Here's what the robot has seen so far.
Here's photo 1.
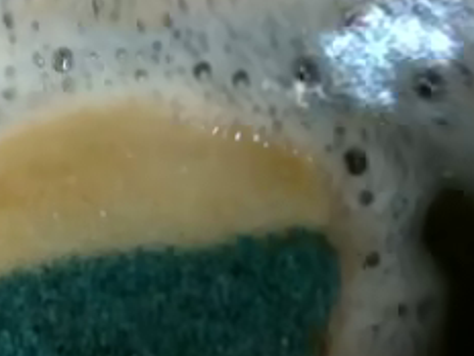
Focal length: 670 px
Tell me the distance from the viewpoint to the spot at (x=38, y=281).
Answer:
Approx. 7.1 centimetres.
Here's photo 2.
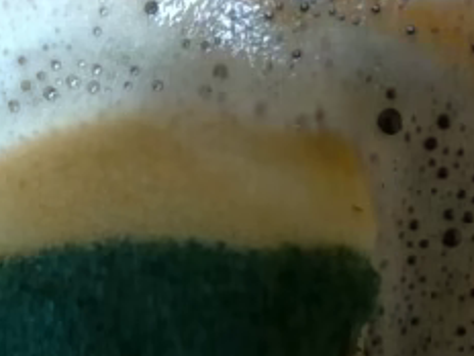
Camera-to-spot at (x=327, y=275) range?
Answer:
Approx. 7.2 centimetres.
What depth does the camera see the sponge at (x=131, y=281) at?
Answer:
Approx. 6.8 centimetres.
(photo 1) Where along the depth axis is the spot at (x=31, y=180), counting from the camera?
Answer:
Approx. 7.6 centimetres.
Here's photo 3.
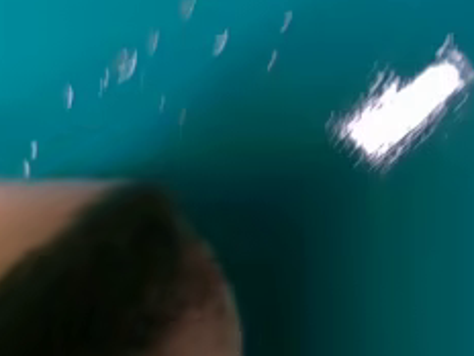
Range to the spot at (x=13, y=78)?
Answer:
Approx. 11.2 centimetres.
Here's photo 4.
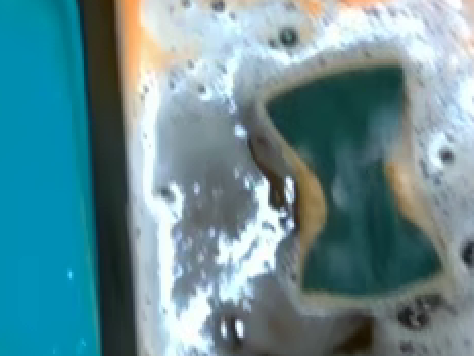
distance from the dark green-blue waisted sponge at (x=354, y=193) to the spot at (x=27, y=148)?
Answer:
Approx. 15.1 centimetres.
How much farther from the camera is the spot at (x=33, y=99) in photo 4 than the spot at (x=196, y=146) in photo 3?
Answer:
19.6 centimetres.
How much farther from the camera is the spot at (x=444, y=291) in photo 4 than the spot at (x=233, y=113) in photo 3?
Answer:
15.6 centimetres.
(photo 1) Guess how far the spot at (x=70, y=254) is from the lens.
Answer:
Approx. 7.2 centimetres.
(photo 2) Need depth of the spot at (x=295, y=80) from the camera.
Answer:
Approx. 7.5 centimetres.
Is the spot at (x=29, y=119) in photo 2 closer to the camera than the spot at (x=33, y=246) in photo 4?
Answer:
Yes.
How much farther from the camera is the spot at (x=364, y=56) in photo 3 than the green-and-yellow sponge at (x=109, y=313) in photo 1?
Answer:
3.9 centimetres.
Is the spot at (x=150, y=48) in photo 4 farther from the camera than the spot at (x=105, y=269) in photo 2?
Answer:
Yes.
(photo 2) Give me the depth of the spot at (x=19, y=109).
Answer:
Approx. 7.6 centimetres.
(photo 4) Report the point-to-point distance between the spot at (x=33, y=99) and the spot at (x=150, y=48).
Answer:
Approx. 6.2 centimetres.
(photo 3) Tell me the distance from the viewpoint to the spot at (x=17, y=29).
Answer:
Approx. 11.2 centimetres.
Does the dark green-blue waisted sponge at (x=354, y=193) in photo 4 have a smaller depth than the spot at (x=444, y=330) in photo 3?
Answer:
No.
